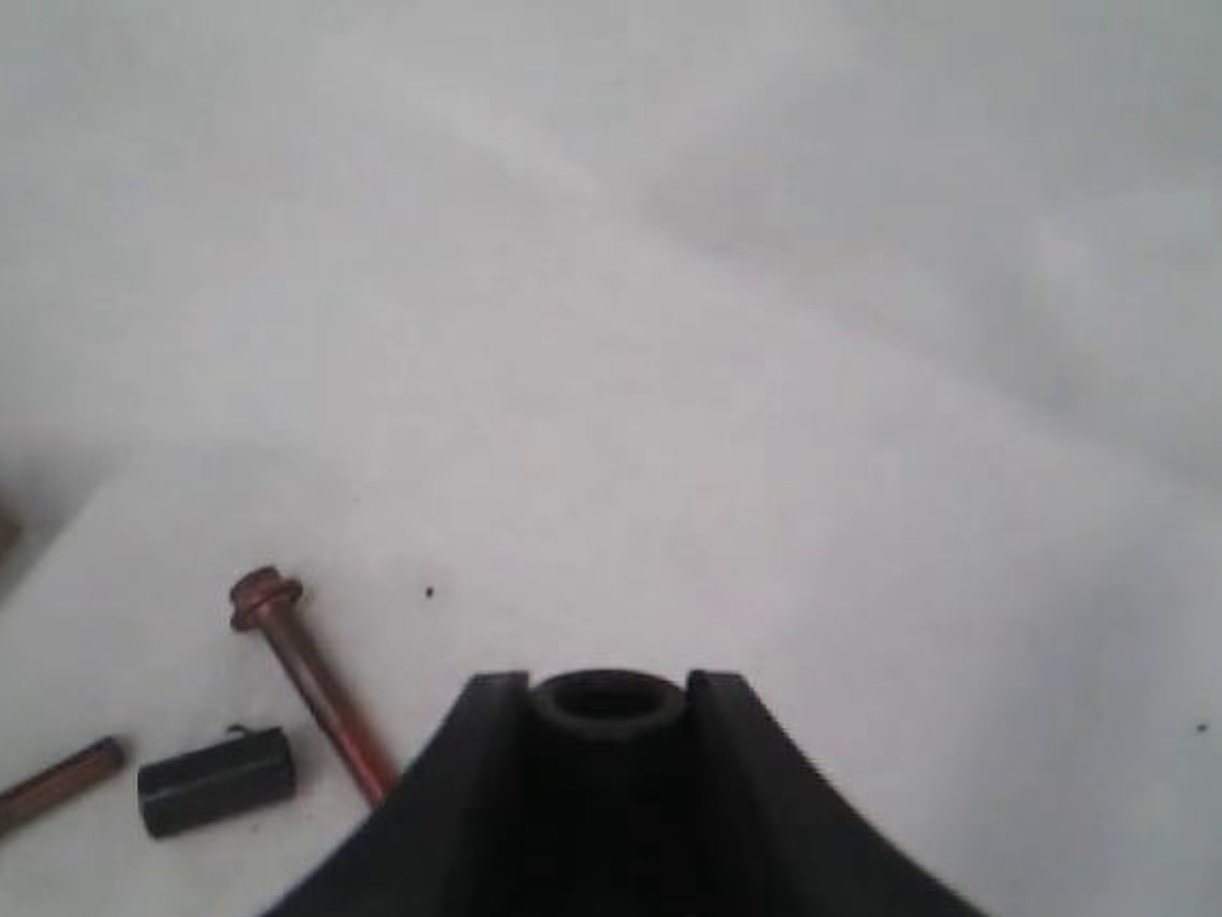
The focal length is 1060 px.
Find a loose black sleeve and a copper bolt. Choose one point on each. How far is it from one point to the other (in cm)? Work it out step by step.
Loose black sleeve: at (220, 778), depth ~ 25.3 cm
Copper bolt: at (308, 671), depth ~ 26.9 cm
Offset across the image ~ 2.7 cm
Depth offset = 26.9 - 25.3 = 1.6 cm
Straight-line distance = sqrt(offset across the image**2 + depth offset**2) = sqrt(2.7**2 + 1.6**2) = 3.1 cm
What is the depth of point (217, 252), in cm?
33.7
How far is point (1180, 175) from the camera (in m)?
0.378
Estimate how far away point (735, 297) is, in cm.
34.4
